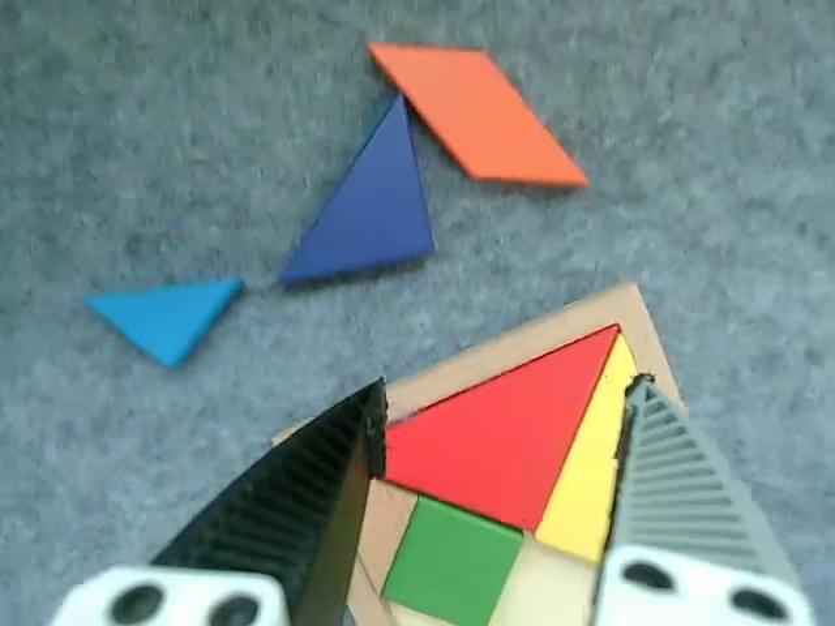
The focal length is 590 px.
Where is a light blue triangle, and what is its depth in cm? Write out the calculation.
Location: (163, 317)
Edges: (165, 287), (175, 365)
Apparent size = sqrt((175 - 165)^2 + (365 - 287)^2) = 79 px
True size: about 2.4 cm
Depth = focal length * true size / apparent size = 590 * 2.4 / 79 = 17.9 cm
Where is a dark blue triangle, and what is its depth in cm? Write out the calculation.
Location: (367, 210)
Edges: (337, 186), (432, 249)
Apparent size = sqrt((432 - 337)^2 + (249 - 186)^2) = 114 px
True size: about 3.4 cm
Depth = focal length * true size / apparent size = 590 * 3.4 / 114 = 17.6 cm
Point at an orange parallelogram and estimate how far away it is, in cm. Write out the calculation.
Location: (476, 110)
Edges: (441, 144), (513, 86)
Apparent size = sqrt((513 - 441)^2 + (144 - 86)^2) = 92 px
True size: about 2.7 cm
Depth = focal length * true size / apparent size = 590 * 2.7 / 92 = 17.3 cm
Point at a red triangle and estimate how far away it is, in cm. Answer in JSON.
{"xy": [509, 437], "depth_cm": 18.2}
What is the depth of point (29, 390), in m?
0.191
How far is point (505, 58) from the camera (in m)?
0.180
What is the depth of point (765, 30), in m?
0.178
